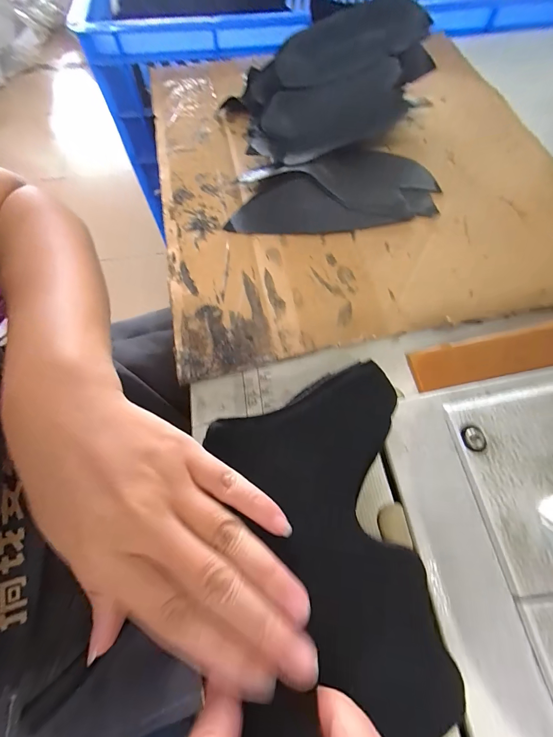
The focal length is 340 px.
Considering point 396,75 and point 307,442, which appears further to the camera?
point 396,75

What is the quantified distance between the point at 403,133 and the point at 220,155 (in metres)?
0.175

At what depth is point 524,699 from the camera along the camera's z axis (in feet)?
0.515

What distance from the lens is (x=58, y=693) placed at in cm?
27.2

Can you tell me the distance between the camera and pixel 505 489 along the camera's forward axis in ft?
0.602

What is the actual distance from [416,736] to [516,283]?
0.895 feet

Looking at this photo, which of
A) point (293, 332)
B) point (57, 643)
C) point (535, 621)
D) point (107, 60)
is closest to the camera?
point (535, 621)

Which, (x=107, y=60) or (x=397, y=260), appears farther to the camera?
(x=107, y=60)

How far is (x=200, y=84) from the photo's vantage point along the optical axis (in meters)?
0.374

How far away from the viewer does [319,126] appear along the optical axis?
1.055 ft

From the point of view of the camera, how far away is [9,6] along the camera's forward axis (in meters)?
1.749

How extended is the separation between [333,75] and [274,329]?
10.88 inches

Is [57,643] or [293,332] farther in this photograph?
[57,643]

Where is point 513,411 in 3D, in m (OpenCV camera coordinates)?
(0.137, 0.025, 0.199)

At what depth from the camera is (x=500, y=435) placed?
19.5 cm

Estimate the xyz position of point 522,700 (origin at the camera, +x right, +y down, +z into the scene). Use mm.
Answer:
(112, 152, 157)

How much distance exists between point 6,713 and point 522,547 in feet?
0.912

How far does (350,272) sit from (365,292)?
2.1 centimetres

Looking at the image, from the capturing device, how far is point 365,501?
7.85 inches

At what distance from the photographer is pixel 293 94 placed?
0.328 metres

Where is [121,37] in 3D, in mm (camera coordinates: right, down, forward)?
(-177, -379, 393)

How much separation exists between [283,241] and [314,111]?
0.153 meters

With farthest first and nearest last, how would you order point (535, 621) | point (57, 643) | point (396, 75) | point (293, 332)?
point (396, 75) → point (57, 643) → point (293, 332) → point (535, 621)
